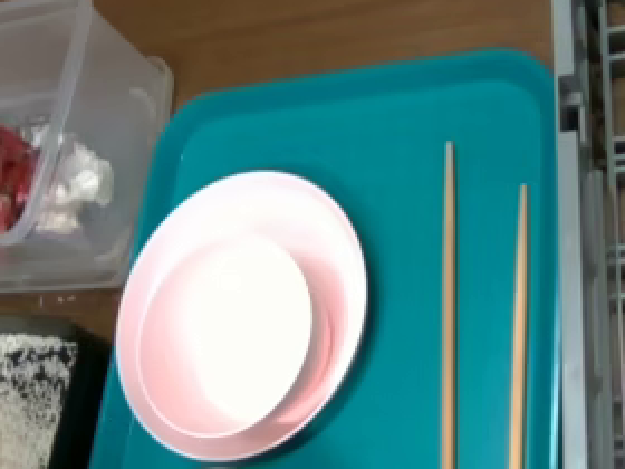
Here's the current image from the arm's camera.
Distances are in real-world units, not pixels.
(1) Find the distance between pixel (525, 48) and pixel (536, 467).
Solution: 10.2 inches
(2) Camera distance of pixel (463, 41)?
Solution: 18.9 inches
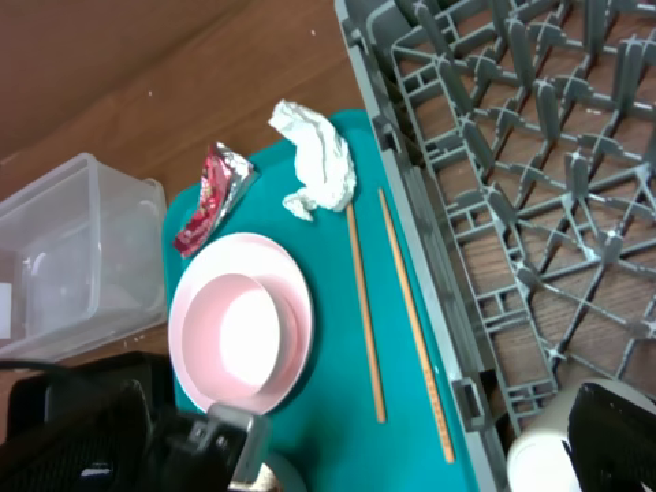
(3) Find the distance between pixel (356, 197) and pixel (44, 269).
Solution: 20.5 inches
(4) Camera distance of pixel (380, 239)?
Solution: 16.1 inches
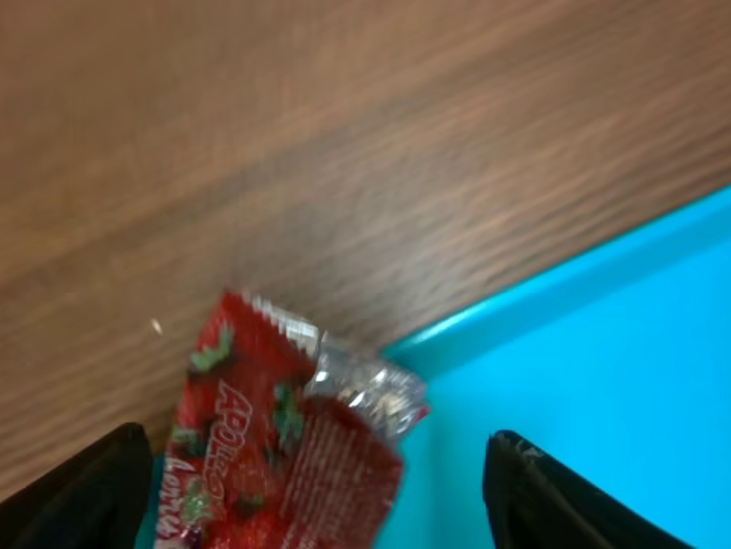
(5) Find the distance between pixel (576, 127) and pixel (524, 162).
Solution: 0.8 inches
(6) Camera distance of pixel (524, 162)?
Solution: 6.6 inches
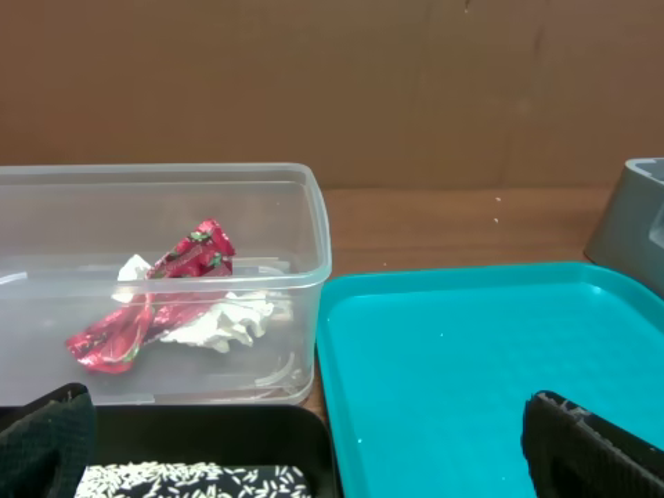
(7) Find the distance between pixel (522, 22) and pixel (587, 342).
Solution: 15.2 inches
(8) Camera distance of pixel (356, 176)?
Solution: 24.5 inches
